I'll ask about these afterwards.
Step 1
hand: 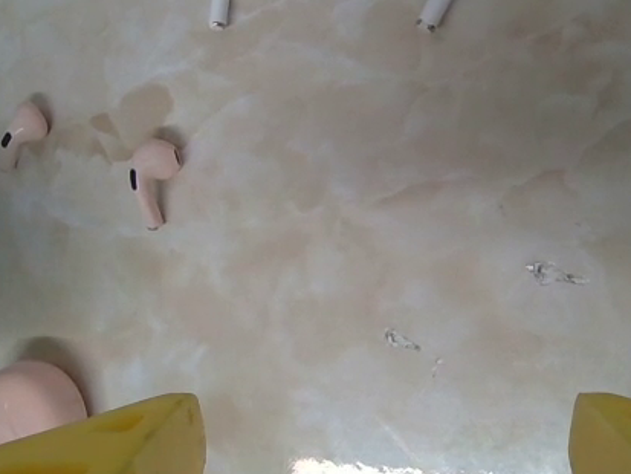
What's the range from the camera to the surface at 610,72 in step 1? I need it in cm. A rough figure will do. About 16 centimeters
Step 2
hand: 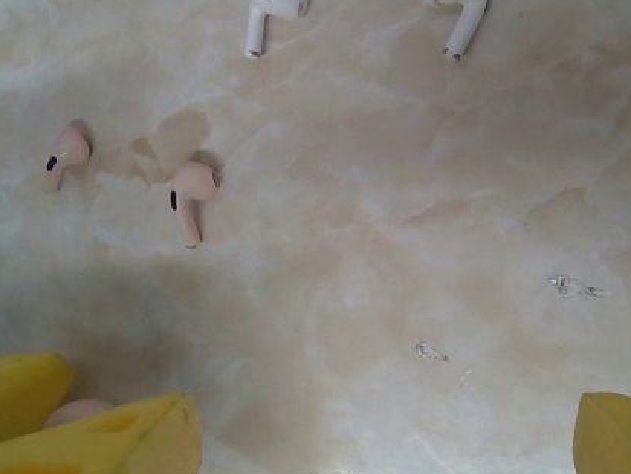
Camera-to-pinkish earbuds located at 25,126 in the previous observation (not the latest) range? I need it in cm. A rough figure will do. About 25 centimeters
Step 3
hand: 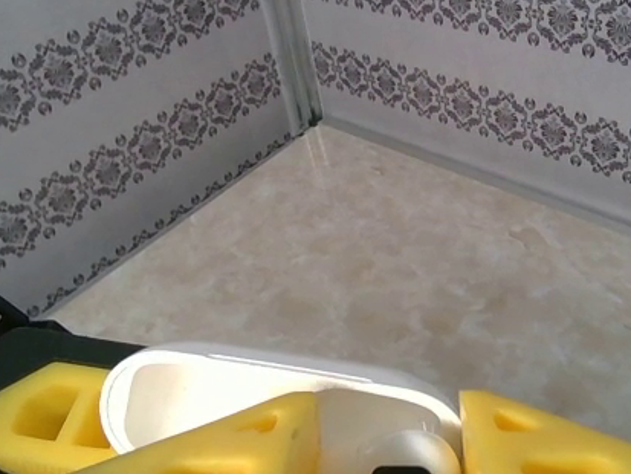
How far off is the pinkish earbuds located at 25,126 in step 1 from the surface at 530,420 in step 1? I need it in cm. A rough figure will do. About 22 centimeters
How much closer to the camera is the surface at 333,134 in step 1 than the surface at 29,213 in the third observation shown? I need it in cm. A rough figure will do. 50 centimeters
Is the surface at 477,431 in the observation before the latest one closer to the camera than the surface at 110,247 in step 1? Yes
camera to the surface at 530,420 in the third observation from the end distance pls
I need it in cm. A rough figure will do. About 18 centimeters
